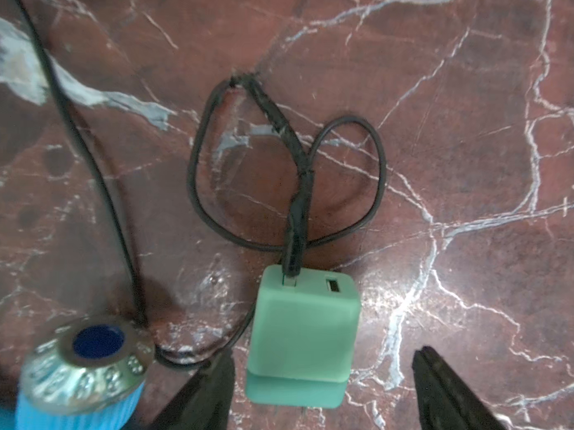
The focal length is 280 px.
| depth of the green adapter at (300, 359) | 10.6 cm |
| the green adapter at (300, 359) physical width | 4.0 cm |
